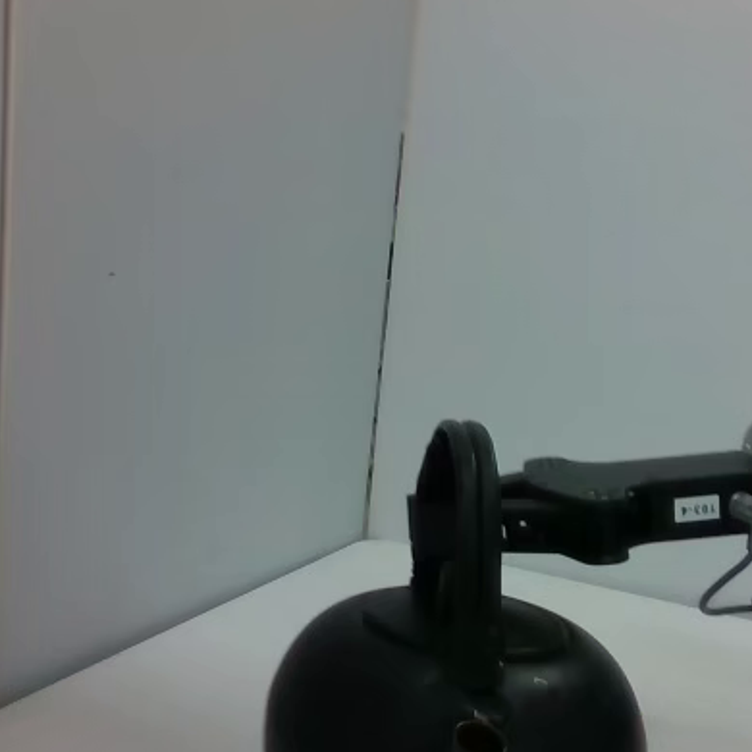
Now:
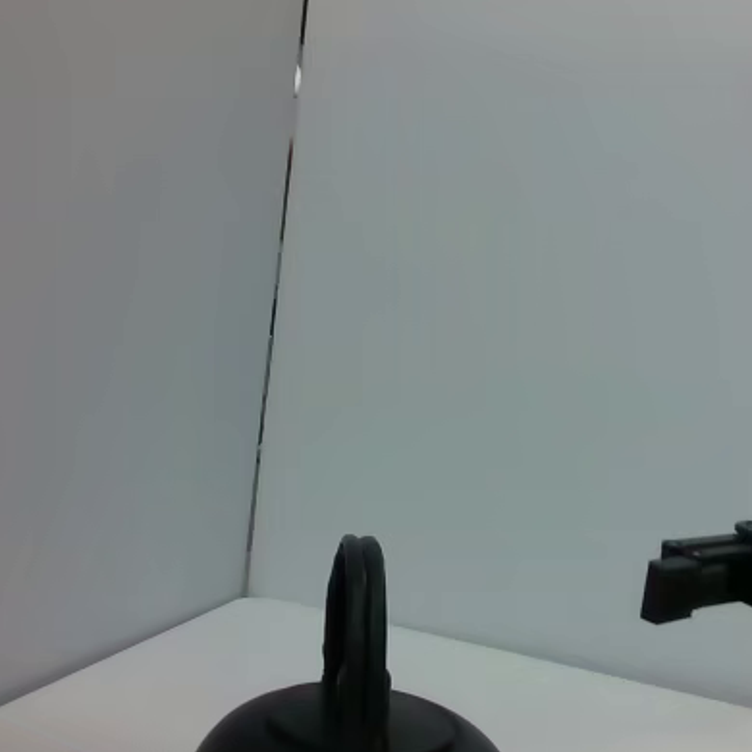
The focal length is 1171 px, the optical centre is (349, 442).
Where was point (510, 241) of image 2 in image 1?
[631, 178]
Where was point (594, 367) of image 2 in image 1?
[719, 305]
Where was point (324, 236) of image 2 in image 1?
[439, 178]
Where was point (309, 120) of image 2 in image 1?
[423, 60]
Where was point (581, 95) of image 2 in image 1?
[706, 23]
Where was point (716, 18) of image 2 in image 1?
out of view
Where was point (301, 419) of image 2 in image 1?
[417, 363]
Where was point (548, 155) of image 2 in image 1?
[671, 87]
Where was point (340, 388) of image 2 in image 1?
[456, 332]
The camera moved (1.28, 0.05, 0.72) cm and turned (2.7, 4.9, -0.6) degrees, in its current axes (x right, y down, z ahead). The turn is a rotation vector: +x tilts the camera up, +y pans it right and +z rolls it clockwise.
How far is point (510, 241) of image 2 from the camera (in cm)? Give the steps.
In image 1: (631, 178)
Lens distortion: small
Corrected for the turn = (631, 178) rotated by (-2.7, -4.9, 0.6) degrees = (527, 242)
Parallax in x = 527 - 510 = 17 px
Pixels from centre = 527 - 349 = 178 px
Depth = (focal length * move right - pixels from centre * move ahead) / parallax = (1171 * 1.28 - 178 * 0.72) / 17 = (1498.88 - 128.16) / 17 = 1370.72 / 17 = 80.6 cm
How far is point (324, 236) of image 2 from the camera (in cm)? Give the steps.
In image 1: (439, 178)
Lens distortion: small
Corrected for the turn = (439, 178) rotated by (-2.7, -4.9, 0.6) degrees = (341, 237)
Parallax in x = 341 - 324 = 17 px
Pixels from centre = 341 - 349 = -8 px
Depth = (focal length * move right - pixels from centre * move ahead) / parallax = (1171 * 1.28 - (-8) * 0.72) / 17 = (1498.88 - (-5.76)) / 17 = 1504.64 / 17 = 88.5 cm
